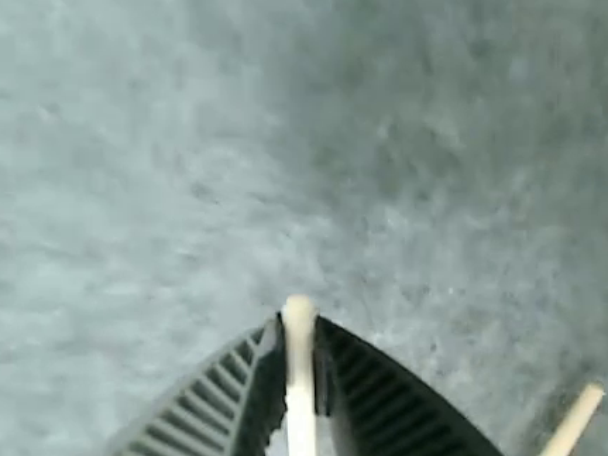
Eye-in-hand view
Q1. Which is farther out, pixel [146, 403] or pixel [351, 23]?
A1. pixel [146, 403]

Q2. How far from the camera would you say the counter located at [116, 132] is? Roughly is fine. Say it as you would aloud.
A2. fourteen centimetres

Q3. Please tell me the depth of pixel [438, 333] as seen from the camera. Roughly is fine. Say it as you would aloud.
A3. fifteen centimetres

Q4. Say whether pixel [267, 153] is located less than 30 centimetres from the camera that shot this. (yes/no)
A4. yes

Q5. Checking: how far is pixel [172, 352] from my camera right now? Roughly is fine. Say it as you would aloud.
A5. fifteen centimetres

